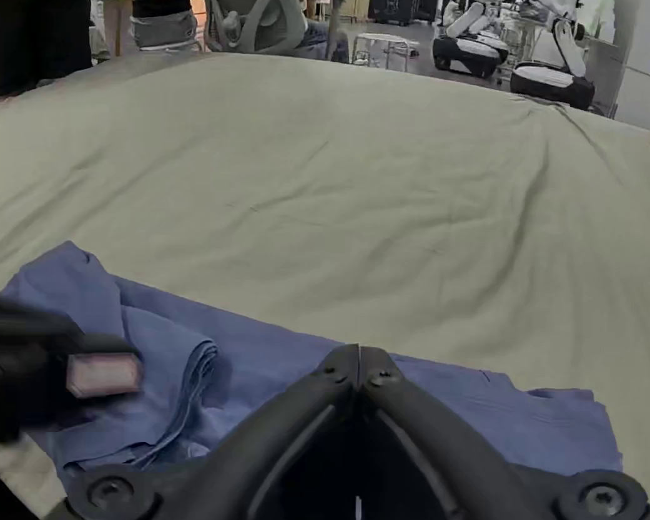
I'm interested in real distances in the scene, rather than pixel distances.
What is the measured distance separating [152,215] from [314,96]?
0.48 m

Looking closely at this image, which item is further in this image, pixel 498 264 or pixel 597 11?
pixel 597 11

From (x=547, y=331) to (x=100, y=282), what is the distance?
1.170ft

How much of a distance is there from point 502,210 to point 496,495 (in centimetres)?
40.1

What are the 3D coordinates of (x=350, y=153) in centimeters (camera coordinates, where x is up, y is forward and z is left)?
(15.1, 49.0, -3.6)

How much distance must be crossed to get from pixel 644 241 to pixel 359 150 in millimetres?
432

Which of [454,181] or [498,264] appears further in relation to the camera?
[454,181]

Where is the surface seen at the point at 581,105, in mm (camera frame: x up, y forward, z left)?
(1139, 2103, -2007)

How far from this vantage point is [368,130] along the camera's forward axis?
1.847 feet

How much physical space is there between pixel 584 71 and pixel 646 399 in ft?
10.01

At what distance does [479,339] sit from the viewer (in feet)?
0.85

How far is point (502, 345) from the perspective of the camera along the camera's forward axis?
25.5 cm

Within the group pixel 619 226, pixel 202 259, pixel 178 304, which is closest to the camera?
pixel 178 304

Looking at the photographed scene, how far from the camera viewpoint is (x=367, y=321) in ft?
0.91

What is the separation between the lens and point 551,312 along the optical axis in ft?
0.91

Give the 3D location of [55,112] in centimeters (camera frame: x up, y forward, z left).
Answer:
(29.7, 61.9, 62.9)

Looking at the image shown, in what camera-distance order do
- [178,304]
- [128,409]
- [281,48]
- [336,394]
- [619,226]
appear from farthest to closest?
[281,48]
[619,226]
[178,304]
[128,409]
[336,394]

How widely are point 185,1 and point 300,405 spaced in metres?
1.90

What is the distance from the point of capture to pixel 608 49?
2119 millimetres

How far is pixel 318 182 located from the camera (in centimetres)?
42.7

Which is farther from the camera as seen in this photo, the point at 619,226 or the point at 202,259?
the point at 619,226

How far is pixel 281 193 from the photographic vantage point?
0.41 meters

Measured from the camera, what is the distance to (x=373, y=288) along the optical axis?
30.2 centimetres
